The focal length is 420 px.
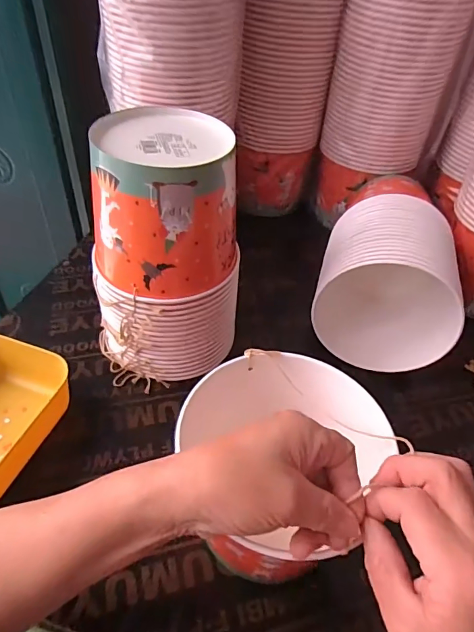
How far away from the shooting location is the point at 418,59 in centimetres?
54.5

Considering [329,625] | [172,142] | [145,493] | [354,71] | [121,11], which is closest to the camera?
[145,493]

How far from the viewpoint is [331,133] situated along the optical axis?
0.68 metres

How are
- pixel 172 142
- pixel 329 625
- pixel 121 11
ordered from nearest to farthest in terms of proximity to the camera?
pixel 329 625 → pixel 172 142 → pixel 121 11

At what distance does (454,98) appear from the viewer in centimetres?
62.7

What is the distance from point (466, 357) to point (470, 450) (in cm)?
14.5

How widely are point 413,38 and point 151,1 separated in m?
0.33

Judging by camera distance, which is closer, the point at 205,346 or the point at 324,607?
the point at 324,607

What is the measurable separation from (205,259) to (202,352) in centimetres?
14.1

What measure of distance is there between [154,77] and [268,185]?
0.990 feet

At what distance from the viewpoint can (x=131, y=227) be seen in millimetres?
377

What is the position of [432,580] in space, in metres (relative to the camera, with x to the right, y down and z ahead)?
(0.102, 0.138, 0.219)

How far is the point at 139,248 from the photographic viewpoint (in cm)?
38.8

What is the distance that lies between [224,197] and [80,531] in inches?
11.42

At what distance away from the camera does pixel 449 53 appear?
0.56 m

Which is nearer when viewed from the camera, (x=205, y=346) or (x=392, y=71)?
(x=205, y=346)

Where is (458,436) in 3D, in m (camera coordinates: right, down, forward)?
(0.251, 0.136, 0.475)

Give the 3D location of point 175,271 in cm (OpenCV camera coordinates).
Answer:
(-5.9, -4.3, 40.4)

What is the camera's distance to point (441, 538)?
0.22 m

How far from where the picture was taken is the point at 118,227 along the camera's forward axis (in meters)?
0.38

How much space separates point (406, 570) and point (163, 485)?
14.6 cm

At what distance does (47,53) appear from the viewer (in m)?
0.56

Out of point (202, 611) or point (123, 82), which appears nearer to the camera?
point (202, 611)
